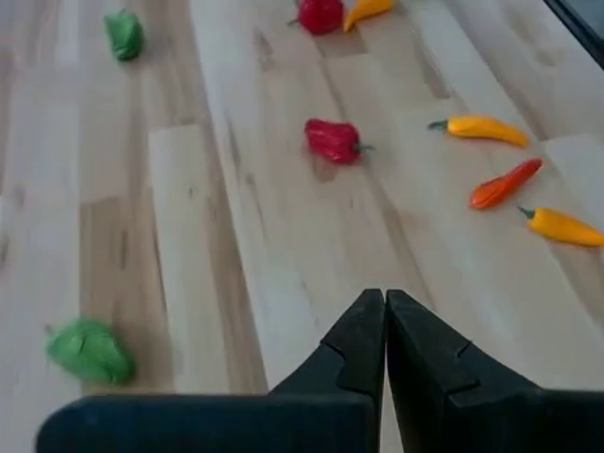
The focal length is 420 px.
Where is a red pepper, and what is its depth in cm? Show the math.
Location: (333, 137)
Opposite edges: (307, 138), (369, 146)
Apparent size = sqrt((369 - 307)**2 + (146 - 138)**2) = 63 px
Actual size ~ 4.3 cm
Distance = focal length * actual size / apparent size = 420 * 4.3 / 63 = 28.7 cm
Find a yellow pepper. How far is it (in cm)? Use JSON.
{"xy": [549, 223], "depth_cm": 25.6}
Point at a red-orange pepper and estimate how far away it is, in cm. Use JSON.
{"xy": [492, 193], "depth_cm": 26.5}
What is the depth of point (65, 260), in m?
0.238
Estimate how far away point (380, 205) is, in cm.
26.7
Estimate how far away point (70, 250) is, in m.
0.241
